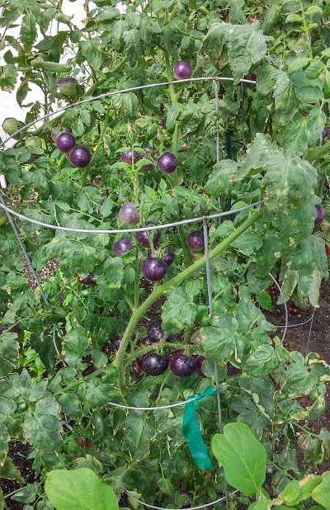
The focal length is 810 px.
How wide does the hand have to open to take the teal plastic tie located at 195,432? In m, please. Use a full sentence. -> To fit around the teal plastic tie located at 195,432, the fingers should spread 0.03 m.
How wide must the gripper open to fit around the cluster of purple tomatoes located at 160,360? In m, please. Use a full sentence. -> The breadth of the cluster of purple tomatoes located at 160,360 is about 0.15 m.
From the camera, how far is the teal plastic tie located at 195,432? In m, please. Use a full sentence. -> The camera depth at the teal plastic tie located at 195,432 is 1.30 m.
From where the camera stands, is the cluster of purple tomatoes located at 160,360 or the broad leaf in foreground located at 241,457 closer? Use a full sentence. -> Looking at the cluster of purple tomatoes located at 160,360 and the broad leaf in foreground located at 241,457, what sits nearer the lens is the broad leaf in foreground.
